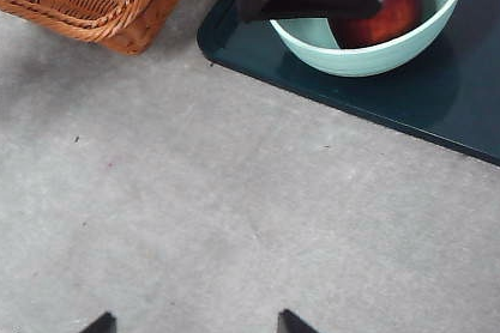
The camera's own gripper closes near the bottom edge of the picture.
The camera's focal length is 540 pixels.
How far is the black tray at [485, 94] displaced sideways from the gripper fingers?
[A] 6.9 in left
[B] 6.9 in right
B

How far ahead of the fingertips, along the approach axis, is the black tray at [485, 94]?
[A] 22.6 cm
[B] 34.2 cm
A

